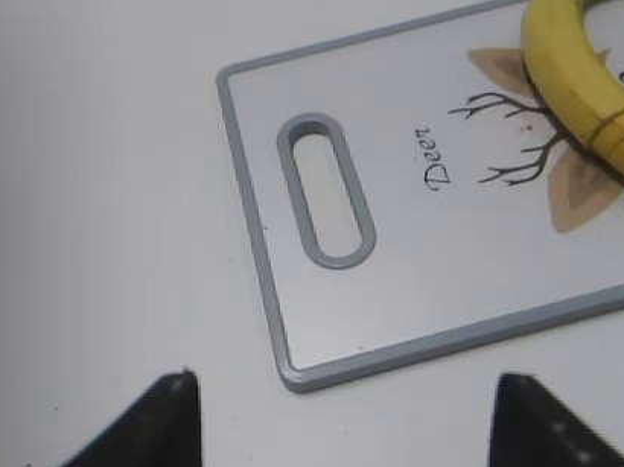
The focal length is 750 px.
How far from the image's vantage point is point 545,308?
1.181ft

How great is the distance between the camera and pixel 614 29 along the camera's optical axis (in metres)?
0.45

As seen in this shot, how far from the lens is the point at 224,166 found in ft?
1.42

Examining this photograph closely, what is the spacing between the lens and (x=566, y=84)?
39.8cm

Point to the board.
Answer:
[478,285]

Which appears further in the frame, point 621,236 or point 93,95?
point 93,95

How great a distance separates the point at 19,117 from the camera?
46.8 centimetres

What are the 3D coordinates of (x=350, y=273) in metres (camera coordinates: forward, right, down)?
(0.382, 0.020, 0.020)

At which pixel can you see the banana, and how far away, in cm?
(588, 78), 39.4 cm

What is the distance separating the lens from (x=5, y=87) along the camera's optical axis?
0.48 m

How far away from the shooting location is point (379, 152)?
42.2 centimetres

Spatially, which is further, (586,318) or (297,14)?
(297,14)

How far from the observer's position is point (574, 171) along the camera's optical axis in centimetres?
40.1

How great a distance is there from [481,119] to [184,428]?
13.83 inches

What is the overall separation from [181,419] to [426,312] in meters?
0.27

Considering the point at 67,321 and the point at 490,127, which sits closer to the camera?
the point at 67,321

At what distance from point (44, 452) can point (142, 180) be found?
0.514ft

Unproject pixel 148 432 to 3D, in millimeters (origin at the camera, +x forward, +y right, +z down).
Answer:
(96, -21, 25)

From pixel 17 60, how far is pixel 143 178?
139mm
